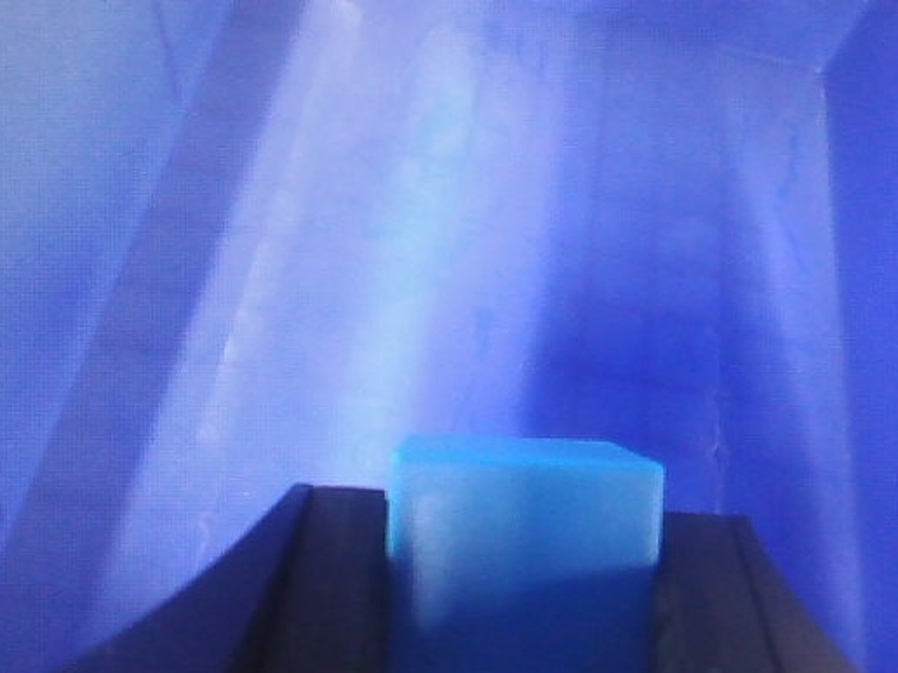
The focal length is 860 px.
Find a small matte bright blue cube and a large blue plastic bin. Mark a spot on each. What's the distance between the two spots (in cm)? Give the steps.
Small matte bright blue cube: at (522, 583), depth: about 9.7 cm
Large blue plastic bin: at (836, 313), depth: about 39.1 cm
Difference across the image: about 15.8 cm
Depth difference = 39.1 - 9.7 = 29.4 cm
Straight-line distance = sqrt(difference across the image^2 + depth difference^2) = sqrt(15.8^2 + 29.4^2) = 33.4 cm
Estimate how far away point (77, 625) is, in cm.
28.1
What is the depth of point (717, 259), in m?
0.40
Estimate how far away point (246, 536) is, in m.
0.10
